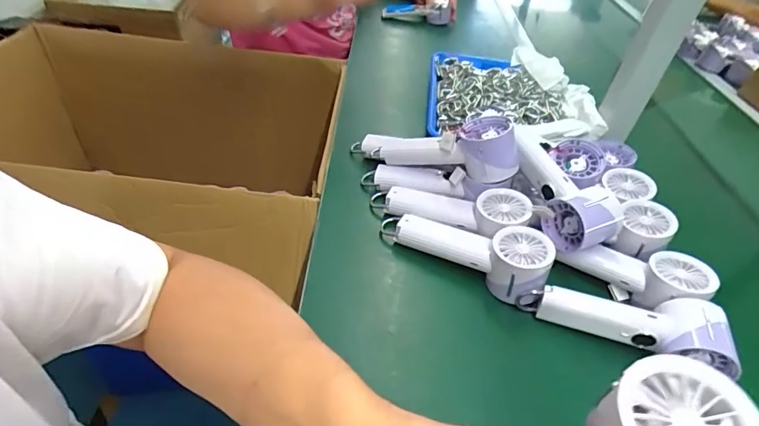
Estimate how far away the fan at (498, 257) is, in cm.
50.0
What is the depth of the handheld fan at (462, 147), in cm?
57.3
